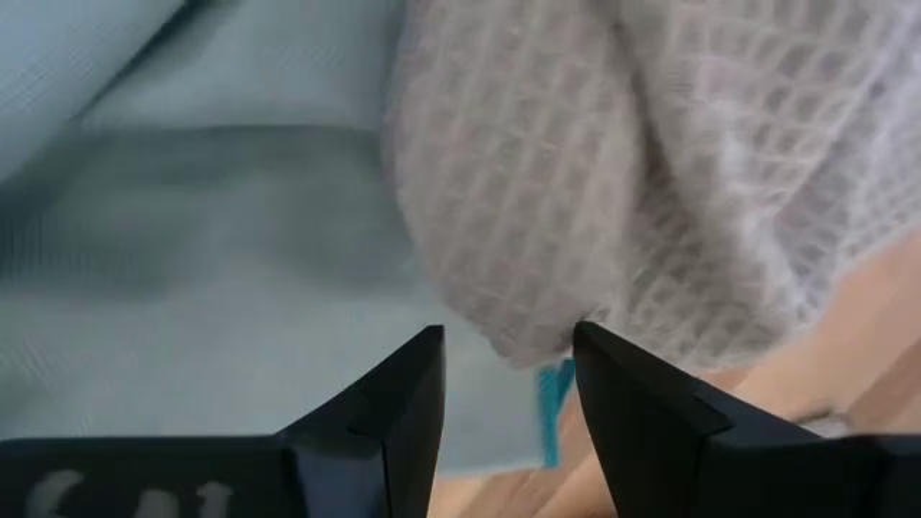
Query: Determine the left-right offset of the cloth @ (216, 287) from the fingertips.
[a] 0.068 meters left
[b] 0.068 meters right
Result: a
